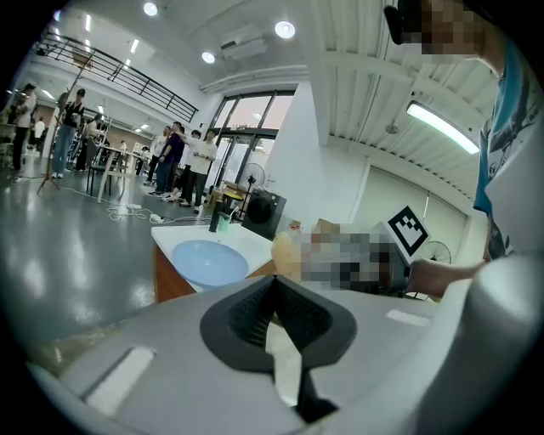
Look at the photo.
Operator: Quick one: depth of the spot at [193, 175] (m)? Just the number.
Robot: 2.16
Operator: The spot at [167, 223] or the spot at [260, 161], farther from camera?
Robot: spot at [260, 161]
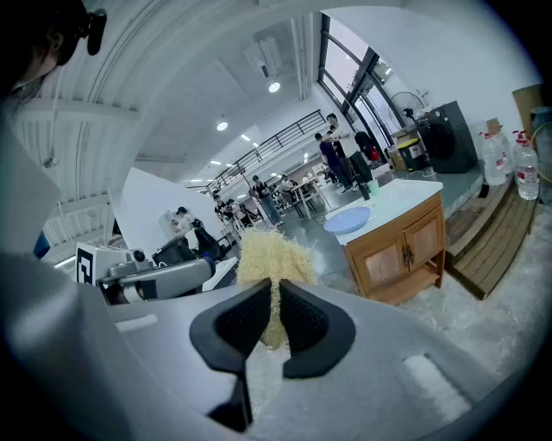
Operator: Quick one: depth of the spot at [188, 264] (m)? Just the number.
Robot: 0.11
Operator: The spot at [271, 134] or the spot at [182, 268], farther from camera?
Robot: spot at [271, 134]
